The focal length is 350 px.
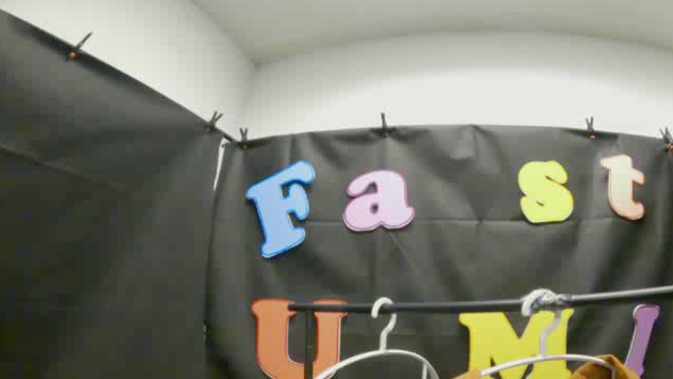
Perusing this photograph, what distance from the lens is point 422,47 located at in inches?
76.17

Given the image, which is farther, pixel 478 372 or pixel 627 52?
pixel 627 52

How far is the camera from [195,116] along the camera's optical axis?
3.795ft

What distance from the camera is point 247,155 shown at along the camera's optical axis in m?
1.244

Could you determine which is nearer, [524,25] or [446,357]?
[446,357]

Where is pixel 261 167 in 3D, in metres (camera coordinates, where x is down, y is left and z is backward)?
(-0.095, 0.261, -1.192)

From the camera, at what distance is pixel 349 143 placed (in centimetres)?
116.1

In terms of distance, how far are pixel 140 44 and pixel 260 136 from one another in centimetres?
111.1

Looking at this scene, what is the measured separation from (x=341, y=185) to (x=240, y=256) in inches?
15.80

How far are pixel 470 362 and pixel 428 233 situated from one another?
420mm

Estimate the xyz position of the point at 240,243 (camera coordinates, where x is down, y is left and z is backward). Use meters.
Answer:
(0.183, 0.306, -1.048)

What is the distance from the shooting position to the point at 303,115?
1.908 metres

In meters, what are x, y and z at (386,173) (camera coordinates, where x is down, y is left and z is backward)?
(-0.058, -0.151, -1.055)

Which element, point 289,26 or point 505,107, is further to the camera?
point 289,26

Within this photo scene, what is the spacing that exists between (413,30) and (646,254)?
1988 millimetres

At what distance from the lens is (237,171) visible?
3.941ft

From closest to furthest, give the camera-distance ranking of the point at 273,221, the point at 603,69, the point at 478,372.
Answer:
the point at 478,372 < the point at 273,221 < the point at 603,69

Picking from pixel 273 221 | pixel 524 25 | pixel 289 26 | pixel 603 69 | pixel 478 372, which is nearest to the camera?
pixel 478 372

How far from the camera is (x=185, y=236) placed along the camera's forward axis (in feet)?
3.202

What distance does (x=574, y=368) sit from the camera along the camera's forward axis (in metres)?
0.617

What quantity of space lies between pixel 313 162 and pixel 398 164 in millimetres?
277

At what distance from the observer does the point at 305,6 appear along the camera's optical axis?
1952mm

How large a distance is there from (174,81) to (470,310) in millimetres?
1946
